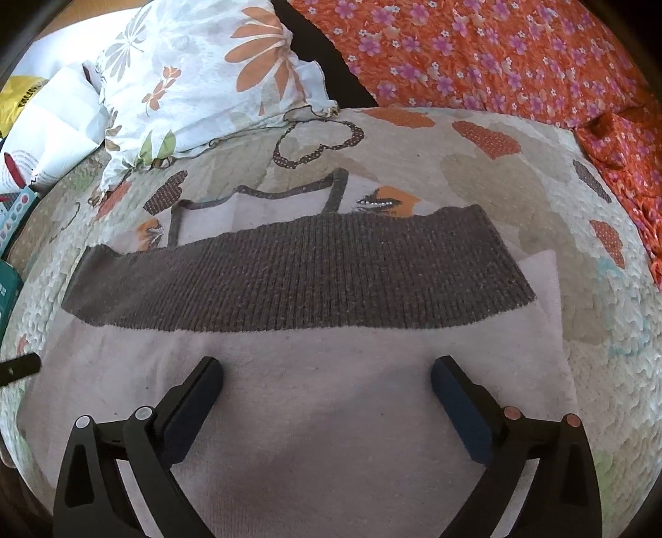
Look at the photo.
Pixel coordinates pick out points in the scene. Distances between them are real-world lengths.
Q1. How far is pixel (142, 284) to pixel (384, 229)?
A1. ~17.2 centimetres

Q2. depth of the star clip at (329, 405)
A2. There isn't a star clip in this view.

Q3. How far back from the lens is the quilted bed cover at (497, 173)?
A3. ~18.2 centimetres

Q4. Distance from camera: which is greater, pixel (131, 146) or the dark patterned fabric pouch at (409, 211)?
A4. I can't tell, because I don't see any dark patterned fabric pouch.

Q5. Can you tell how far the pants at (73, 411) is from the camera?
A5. I'd need a view that shows the pants, and this one doesn't.

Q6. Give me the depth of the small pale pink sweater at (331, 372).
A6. ~10.0 centimetres

